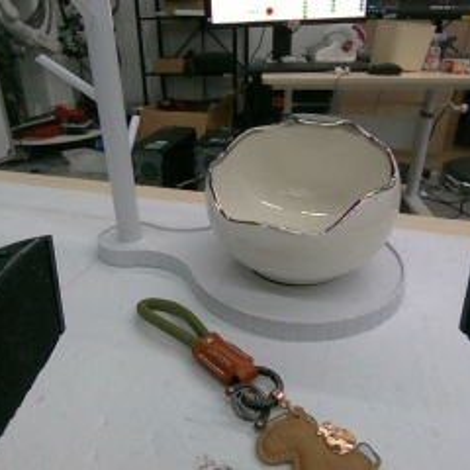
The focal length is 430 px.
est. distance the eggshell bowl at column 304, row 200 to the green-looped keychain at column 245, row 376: 16.8 cm
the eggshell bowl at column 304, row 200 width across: 12.8 cm
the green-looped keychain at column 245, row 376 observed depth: 23.8 cm
